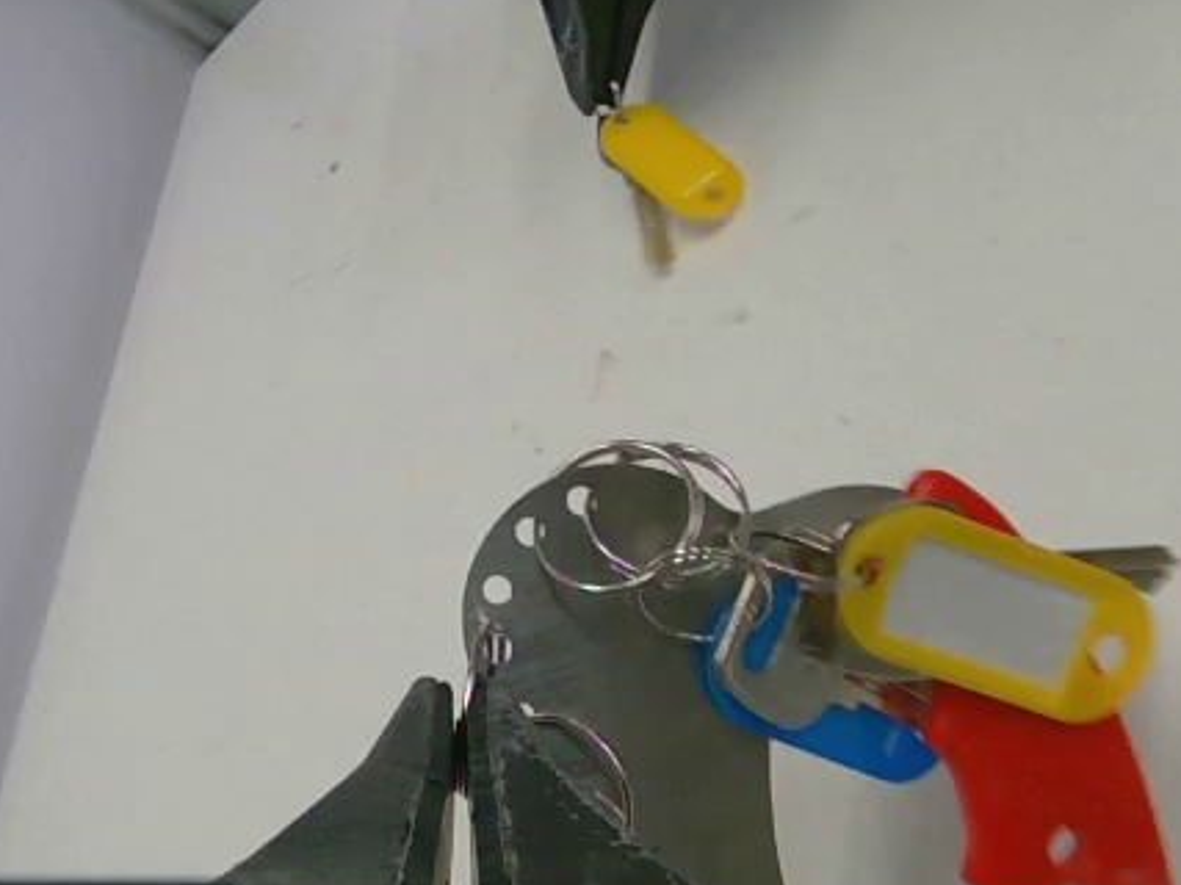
Prompt: Compute the real length of the yellow-tagged key at (999,615). I need it in inches. Answer in a sentence.
Response: Measured along its longest side, the yellow-tagged key at (999,615) is about 2 in.

